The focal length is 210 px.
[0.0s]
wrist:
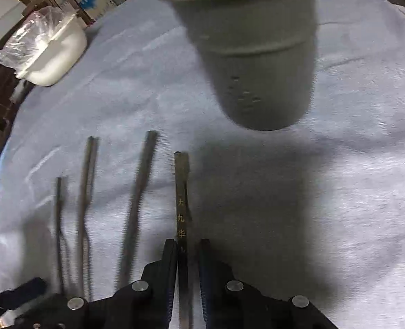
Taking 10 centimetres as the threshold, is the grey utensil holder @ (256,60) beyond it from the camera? no
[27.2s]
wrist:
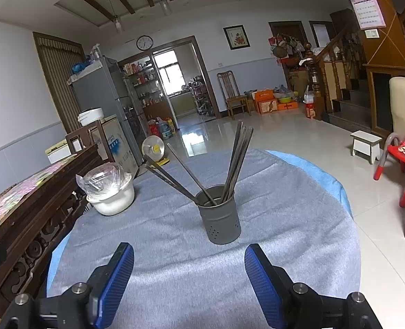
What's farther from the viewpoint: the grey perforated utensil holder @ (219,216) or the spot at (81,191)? spot at (81,191)
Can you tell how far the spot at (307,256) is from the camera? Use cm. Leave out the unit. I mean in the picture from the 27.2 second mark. 31.3
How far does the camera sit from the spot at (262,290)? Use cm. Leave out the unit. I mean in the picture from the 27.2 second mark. 8.1
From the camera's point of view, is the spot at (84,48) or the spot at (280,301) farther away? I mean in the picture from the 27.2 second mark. spot at (84,48)
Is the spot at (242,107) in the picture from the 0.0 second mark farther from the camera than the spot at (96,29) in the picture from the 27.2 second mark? no
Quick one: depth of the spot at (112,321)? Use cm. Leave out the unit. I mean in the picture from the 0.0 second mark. 5.0
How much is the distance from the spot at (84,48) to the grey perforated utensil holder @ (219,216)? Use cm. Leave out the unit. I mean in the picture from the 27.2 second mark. 457.0
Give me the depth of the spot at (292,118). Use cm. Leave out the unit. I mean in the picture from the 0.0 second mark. 12.4
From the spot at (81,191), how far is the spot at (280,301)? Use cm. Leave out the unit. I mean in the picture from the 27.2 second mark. 96.4
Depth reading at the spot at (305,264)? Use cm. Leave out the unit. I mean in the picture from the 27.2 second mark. 30.0
